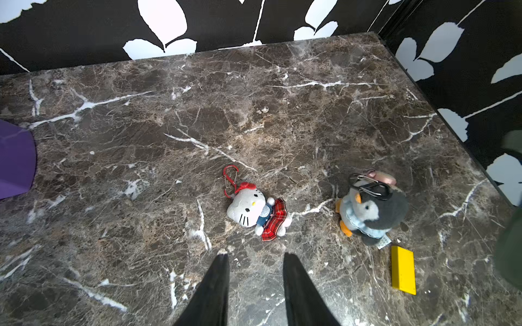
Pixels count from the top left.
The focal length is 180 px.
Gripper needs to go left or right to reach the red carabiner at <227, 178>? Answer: left
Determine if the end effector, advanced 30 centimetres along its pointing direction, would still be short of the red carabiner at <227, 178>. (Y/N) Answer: N.
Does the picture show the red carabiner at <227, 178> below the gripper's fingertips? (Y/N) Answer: N.
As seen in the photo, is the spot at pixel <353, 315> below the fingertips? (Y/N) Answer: Y.
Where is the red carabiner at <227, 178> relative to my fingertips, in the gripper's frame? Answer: Left by 4.9 centimetres, down by 7.9 centimetres and forward by 19.8 centimetres.
